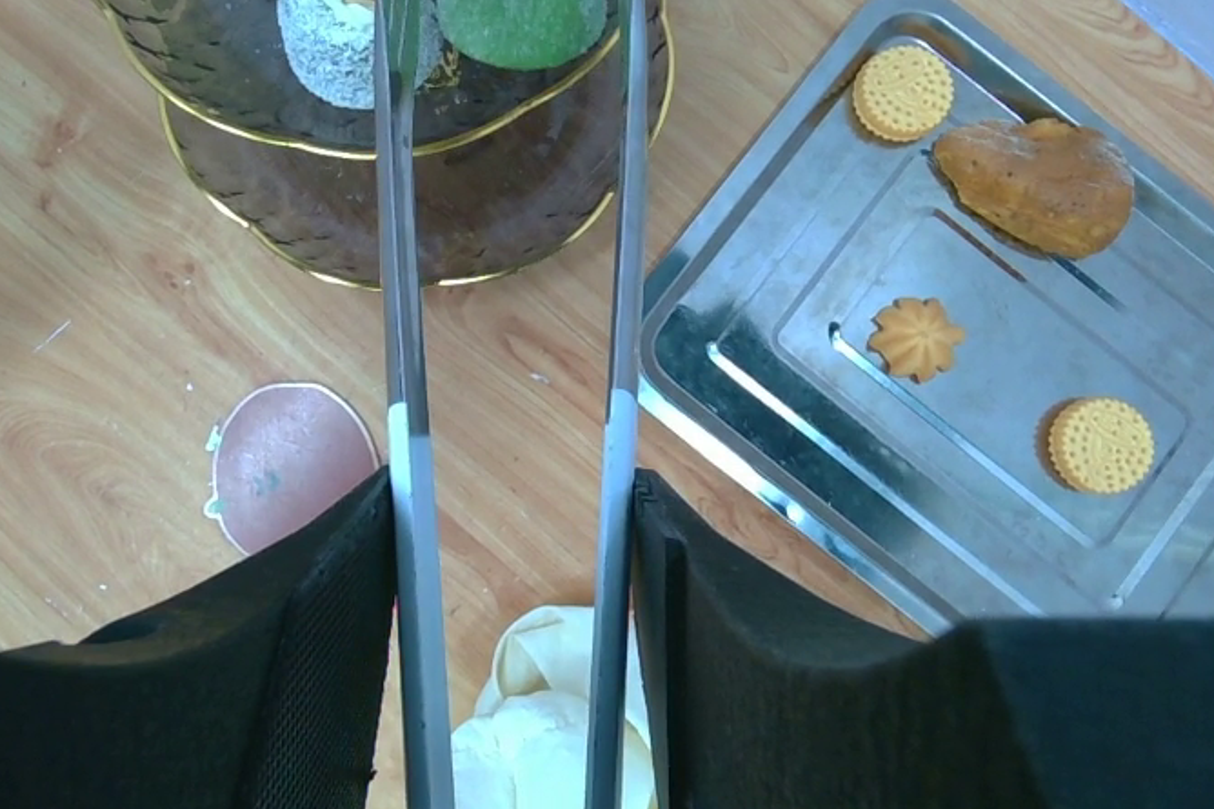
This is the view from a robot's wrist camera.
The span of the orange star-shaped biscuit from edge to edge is 39 mm.
